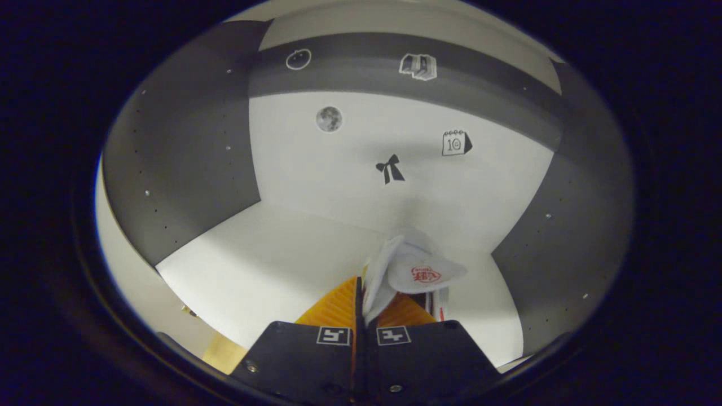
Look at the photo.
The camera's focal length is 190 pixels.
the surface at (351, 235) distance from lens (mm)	288
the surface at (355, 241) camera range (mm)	277
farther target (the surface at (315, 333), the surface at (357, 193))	surface at (357, 193)
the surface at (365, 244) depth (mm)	273
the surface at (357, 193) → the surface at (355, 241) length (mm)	83
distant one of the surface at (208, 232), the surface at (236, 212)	surface at (236, 212)
